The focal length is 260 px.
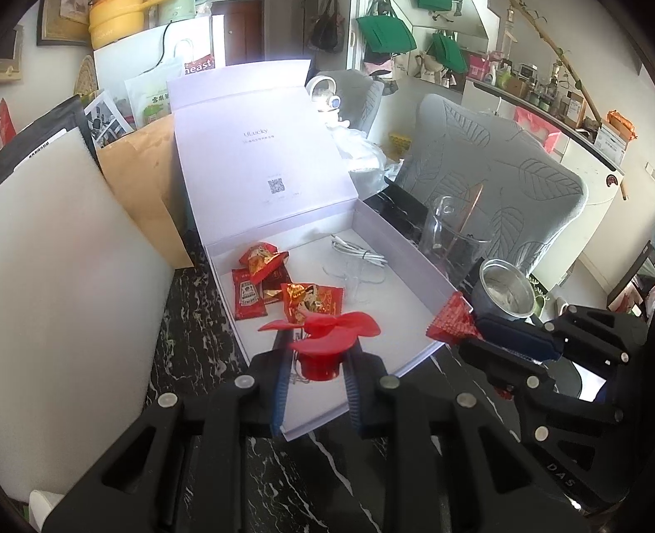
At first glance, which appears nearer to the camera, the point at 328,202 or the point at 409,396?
the point at 409,396

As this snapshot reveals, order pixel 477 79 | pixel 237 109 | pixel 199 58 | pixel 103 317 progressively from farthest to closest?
pixel 477 79 > pixel 199 58 > pixel 237 109 > pixel 103 317

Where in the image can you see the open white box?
(414, 262)

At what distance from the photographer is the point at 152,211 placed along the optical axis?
0.817ft

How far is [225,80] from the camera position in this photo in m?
0.282

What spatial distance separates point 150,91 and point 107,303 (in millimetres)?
540

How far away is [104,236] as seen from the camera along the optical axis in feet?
0.628

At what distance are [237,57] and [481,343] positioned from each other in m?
4.184

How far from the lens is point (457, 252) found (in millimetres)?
254

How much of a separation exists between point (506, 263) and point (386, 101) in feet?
7.133

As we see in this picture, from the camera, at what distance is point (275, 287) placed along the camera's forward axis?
0.993ft

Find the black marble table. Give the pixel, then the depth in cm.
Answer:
(193,329), 26.6 cm

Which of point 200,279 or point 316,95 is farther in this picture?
point 316,95

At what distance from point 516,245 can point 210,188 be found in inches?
21.87

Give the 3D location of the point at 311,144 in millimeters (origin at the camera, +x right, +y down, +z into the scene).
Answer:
(-23, -177, 343)

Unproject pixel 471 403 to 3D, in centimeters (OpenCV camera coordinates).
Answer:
(4.6, 4.3, 6.3)

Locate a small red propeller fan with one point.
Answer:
(322, 342)

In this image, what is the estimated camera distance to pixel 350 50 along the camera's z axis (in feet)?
4.657

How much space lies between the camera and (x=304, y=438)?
20.1 cm

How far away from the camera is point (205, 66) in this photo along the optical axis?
2.090 feet
